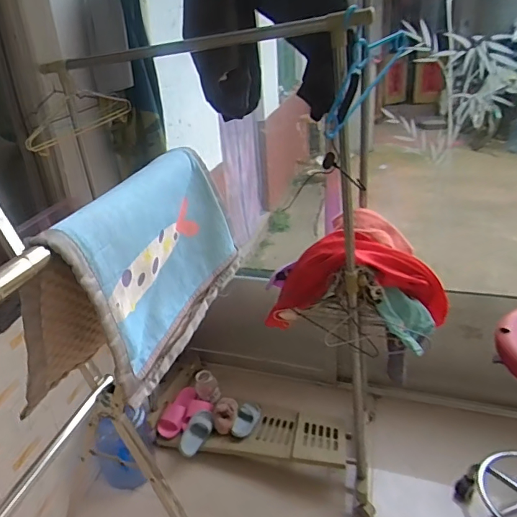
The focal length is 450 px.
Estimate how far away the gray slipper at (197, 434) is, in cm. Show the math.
Edges: (208, 411), (185, 456)
Physical size parallel to the image plane ≈ 19.8 cm
Size in pixels = sqrt((208 - 185)^2 + (456 - 411)^2) = 51 px
Distance = focal length * physical size / size in pixels = 450 * 19.8 / 51 = 174.7 cm
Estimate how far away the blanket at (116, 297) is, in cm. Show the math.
Edges: (135, 173), (135, 408)
Physical size parallel to the image plane ≈ 31.8 cm
Size in pixels = 408 - 173 = 235 px
Distance = focal length * physical size / size in pixels = 450 * 31.8 / 235 = 60.9 cm
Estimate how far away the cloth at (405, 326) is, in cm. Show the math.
Edges: (383, 290), (432, 334)
Physical size parallel to the image plane ≈ 17.2 cm
Size in pixels = sqrt((432 - 383)^2 + (334 - 290)^2) = 66 px
Distance = focal length * physical size / size in pixels = 450 * 17.2 / 66 = 117.3 cm
